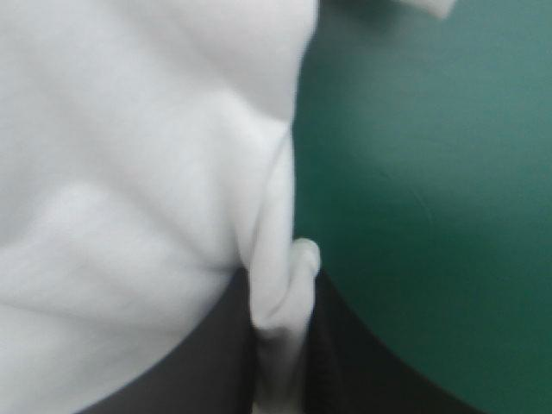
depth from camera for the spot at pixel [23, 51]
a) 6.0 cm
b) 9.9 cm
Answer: b
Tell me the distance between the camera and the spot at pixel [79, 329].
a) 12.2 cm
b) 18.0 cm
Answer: a
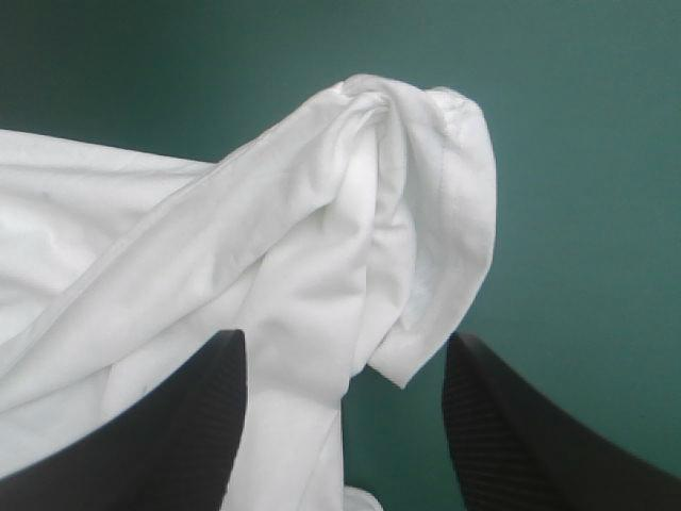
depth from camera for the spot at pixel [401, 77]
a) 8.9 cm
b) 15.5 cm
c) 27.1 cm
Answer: c
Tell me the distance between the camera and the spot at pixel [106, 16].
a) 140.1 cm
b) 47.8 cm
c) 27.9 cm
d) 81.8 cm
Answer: c
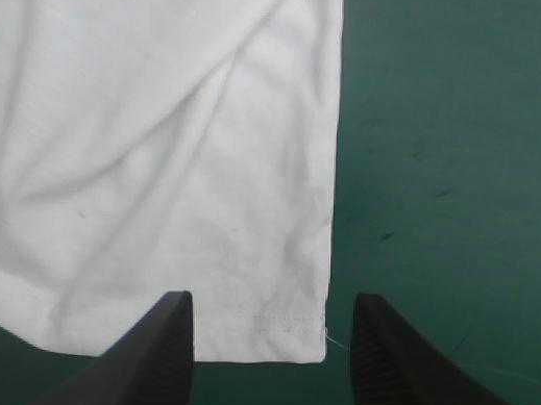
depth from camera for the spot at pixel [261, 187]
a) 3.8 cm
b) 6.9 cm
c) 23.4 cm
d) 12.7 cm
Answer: c
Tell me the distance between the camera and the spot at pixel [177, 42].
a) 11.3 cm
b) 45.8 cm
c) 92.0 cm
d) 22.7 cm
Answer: d
